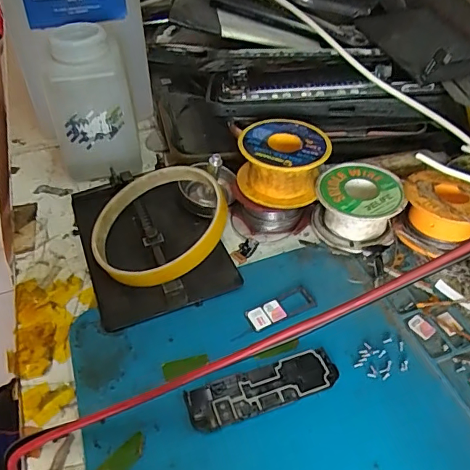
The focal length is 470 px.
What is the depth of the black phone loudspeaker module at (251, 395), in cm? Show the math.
Edges: (189, 418), (335, 365)
True size: about 7.3 cm
Apparent size = sqrt((335 - 189)^2 + (418 - 365)^2) = 155 px
Distance = focal length * true size / apparent size = 470 * 7.3 / 155 = 22.1 cm
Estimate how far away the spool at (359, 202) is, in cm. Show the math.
Edges: (315, 208), (405, 207)
True size: about 5.6 cm
Apparent size = sqrt((405 - 315)^2 + (208 - 207)^2) = 90 px
Distance = focal length * true size / apparent size = 470 * 5.6 / 90 = 29.2 cm
